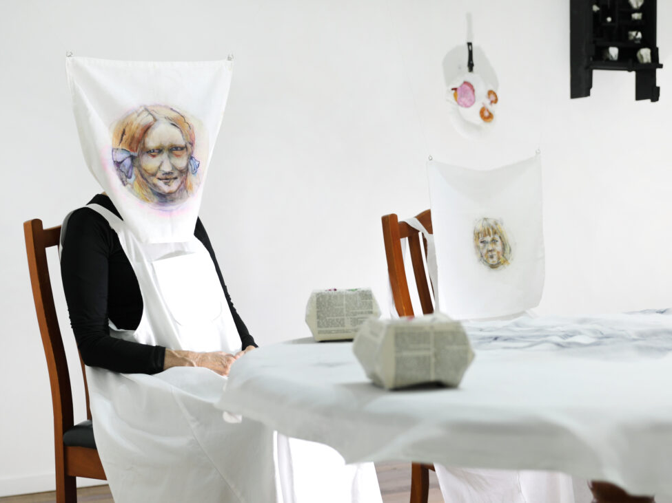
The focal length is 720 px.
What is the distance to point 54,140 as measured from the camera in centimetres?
214

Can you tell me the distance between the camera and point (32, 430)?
214 centimetres

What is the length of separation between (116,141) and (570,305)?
6.18 ft

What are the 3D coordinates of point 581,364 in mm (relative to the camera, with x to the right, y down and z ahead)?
(251, 116, 736)

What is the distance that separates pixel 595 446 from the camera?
0.50 m

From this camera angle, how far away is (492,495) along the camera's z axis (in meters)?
1.31

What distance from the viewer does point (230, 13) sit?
2.30 meters

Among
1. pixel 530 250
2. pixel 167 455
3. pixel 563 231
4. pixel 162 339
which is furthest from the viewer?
pixel 563 231

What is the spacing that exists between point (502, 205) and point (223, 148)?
901mm

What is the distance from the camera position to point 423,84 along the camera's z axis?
254cm

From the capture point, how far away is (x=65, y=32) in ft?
7.02

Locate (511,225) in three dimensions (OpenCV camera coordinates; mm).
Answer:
(496, -74, 2037)

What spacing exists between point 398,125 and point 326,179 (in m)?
0.33

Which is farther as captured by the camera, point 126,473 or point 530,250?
point 530,250

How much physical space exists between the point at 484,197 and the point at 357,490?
1005 mm

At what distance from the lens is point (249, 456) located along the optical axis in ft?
3.89

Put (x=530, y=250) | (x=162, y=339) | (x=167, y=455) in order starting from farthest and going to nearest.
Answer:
1. (x=530, y=250)
2. (x=162, y=339)
3. (x=167, y=455)

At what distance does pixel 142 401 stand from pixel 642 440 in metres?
0.93

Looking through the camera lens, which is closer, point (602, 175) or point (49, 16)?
point (49, 16)

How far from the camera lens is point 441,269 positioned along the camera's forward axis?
1875 millimetres

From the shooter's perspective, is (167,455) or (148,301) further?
(148,301)

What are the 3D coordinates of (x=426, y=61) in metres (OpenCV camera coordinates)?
(0.32, -0.67, 2.54)

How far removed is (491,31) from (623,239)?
958 mm
